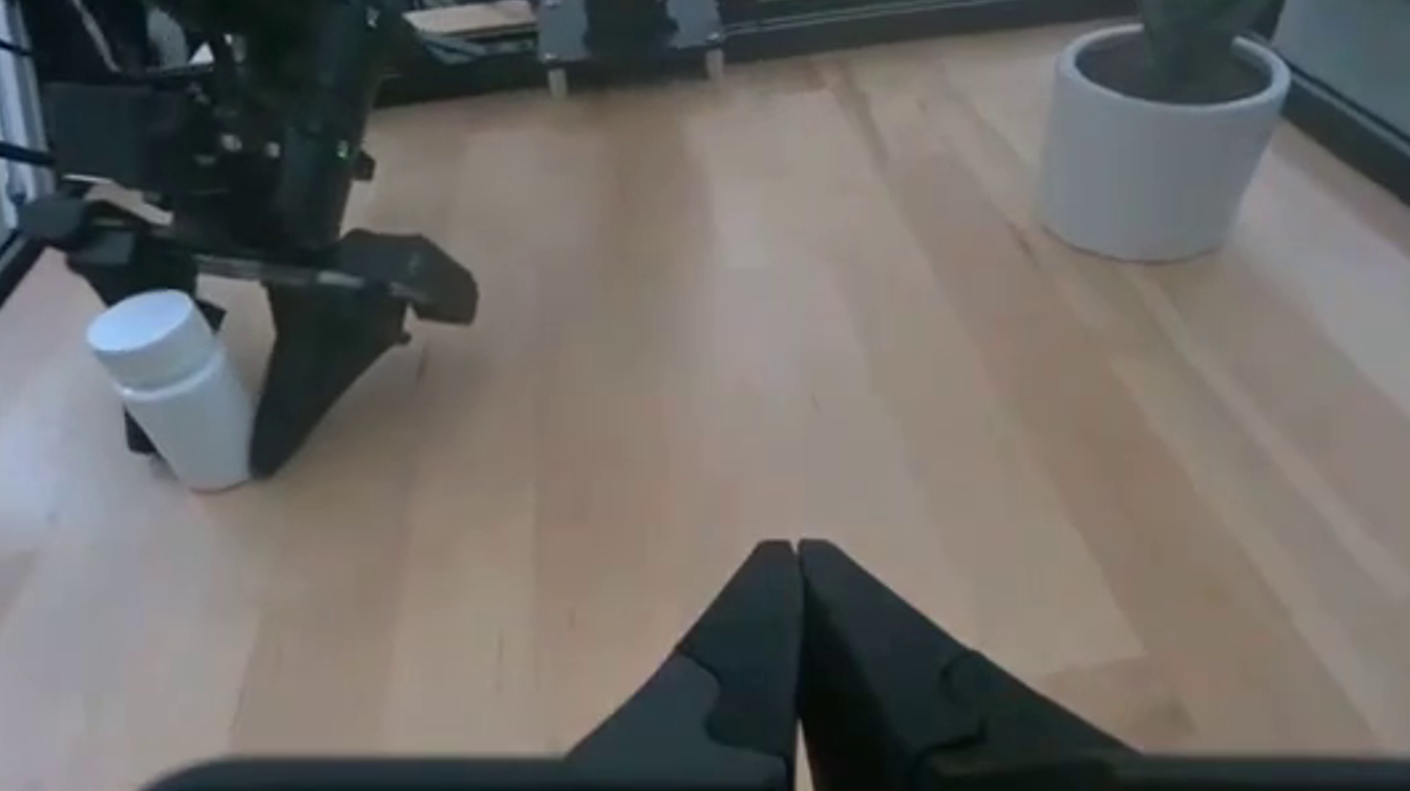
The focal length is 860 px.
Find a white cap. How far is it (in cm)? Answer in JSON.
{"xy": [150, 333], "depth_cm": 29.4}
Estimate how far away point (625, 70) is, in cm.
57.2
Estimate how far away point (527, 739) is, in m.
0.253
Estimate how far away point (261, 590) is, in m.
0.298
